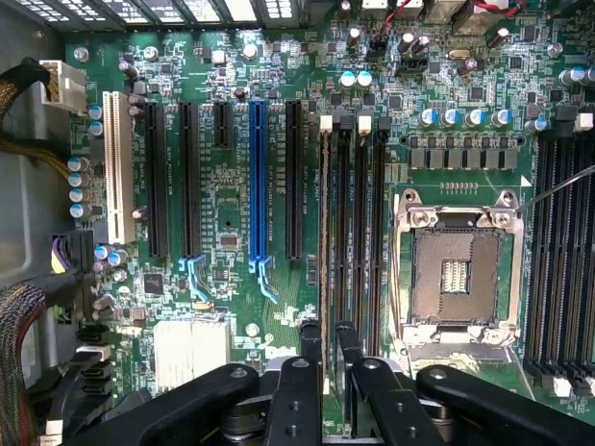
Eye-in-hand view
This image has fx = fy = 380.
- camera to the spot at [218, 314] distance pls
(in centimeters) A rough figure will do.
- The spot at [218, 314] sits 23 cm from the camera.
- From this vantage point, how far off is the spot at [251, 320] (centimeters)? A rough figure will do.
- Along the camera's viewing axis, the spot at [251, 320] is 23 cm out.
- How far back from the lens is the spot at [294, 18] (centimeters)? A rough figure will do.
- The spot at [294, 18] has a depth from the camera of 20 cm.
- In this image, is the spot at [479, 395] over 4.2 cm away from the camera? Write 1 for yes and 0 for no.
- 1
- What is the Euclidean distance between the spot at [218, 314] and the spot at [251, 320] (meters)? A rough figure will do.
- The real-world distance between the spot at [218, 314] and the spot at [251, 320] is approximately 0.02 m.
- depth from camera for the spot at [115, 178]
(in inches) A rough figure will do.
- Relative to the camera, the spot at [115, 178] sits at a depth of 8 in.
